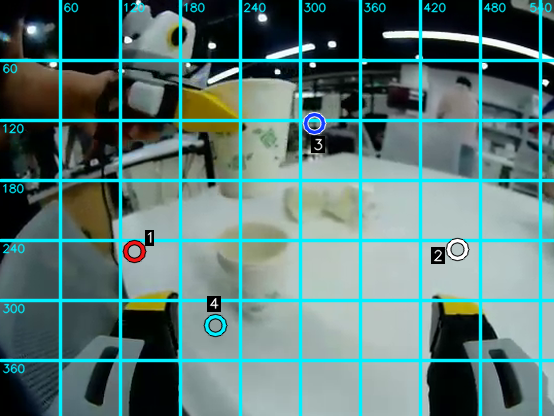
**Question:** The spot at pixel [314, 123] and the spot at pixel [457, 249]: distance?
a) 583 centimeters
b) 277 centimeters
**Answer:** a) 583 centimeters

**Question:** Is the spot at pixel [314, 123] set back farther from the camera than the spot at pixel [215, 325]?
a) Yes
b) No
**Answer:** a) Yes

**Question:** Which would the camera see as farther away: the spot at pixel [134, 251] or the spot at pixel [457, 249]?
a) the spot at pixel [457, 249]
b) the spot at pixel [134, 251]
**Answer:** b) the spot at pixel [134, 251]

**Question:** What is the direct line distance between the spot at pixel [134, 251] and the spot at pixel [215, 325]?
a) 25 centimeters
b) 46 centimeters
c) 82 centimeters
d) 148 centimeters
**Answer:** a) 25 centimeters

